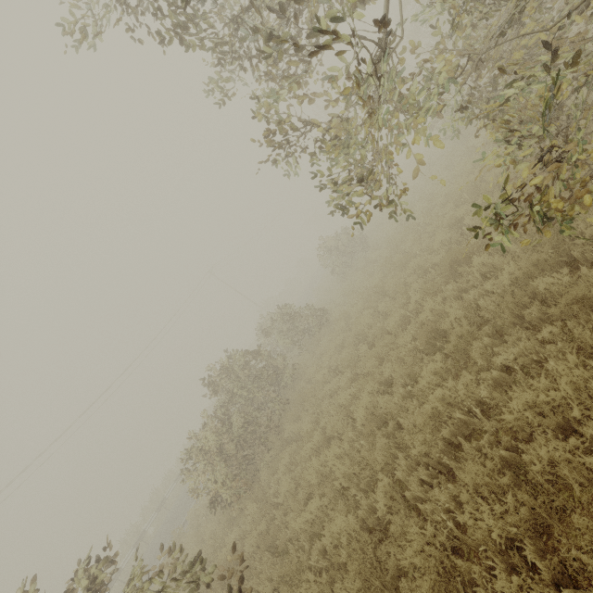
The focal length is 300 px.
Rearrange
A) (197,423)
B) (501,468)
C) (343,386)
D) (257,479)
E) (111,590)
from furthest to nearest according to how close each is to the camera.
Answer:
(197,423) > (111,590) > (257,479) > (343,386) > (501,468)

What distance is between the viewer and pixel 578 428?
2.82 meters

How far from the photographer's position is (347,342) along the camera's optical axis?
10.4 m

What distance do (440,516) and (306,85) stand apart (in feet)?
24.4

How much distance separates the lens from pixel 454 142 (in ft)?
49.3

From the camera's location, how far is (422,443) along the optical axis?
4.33 metres

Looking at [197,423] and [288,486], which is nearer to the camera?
[288,486]

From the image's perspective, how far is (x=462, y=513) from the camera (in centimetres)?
357

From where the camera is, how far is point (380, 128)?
9.57ft

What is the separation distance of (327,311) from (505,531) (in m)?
12.6

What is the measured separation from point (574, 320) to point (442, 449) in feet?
8.00

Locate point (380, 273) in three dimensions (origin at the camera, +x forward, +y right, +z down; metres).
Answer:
(11.57, 3.27, -0.89)

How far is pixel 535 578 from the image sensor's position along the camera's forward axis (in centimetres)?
248

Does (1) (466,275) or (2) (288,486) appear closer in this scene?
(1) (466,275)

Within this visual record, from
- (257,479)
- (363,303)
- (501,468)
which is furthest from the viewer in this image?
(363,303)

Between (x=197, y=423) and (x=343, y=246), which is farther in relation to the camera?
(x=197, y=423)

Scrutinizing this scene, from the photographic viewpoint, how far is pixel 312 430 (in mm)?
7789

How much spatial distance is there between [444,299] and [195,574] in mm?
7211

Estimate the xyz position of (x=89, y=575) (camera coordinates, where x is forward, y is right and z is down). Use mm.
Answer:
(5227, -3650, 4924)

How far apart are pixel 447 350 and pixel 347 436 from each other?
2990 mm

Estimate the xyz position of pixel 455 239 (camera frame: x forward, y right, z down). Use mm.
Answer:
(8453, 4530, -1625)

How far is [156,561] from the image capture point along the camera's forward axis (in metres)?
14.5

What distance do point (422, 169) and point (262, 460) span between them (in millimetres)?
18508
